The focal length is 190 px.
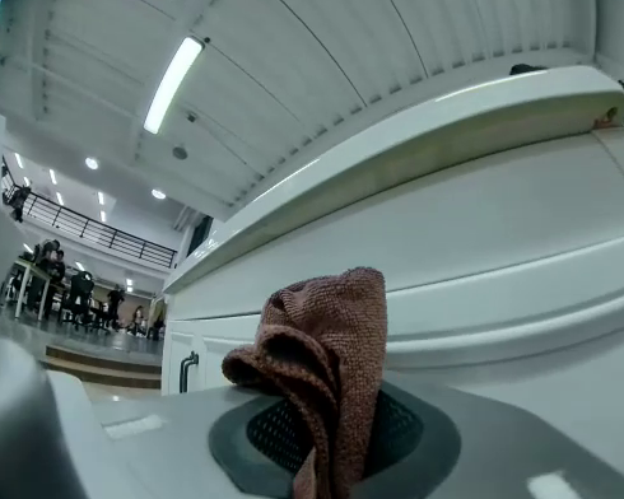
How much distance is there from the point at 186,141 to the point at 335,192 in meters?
3.204

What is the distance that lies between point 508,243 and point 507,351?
6.7 cm

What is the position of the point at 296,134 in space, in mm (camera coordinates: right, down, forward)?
(-237, -1474, 2332)

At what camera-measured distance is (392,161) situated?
14.3 centimetres

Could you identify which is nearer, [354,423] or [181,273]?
[354,423]

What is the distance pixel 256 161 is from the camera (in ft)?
8.997

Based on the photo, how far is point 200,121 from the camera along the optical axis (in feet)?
6.938

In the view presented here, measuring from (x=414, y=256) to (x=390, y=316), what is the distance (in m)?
0.048

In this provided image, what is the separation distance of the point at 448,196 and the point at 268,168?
121.14 inches

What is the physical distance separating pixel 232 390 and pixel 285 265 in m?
0.159

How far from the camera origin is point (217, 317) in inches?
12.31

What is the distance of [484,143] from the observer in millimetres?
104

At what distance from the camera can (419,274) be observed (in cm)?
11.8

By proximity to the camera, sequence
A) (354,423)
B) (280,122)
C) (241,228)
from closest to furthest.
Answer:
1. (354,423)
2. (241,228)
3. (280,122)

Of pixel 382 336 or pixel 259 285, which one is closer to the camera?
pixel 382 336

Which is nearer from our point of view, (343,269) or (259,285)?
(343,269)

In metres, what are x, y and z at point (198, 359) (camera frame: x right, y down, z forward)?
(-0.225, 0.201, 0.313)

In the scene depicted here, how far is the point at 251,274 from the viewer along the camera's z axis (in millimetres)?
269

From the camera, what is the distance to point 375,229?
0.159 meters

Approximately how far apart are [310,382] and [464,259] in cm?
11.7

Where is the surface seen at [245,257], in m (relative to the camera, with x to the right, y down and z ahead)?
(-0.105, 0.012, 0.299)

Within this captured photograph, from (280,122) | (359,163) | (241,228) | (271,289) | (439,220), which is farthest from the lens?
(280,122)

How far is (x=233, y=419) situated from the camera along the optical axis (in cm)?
4.6
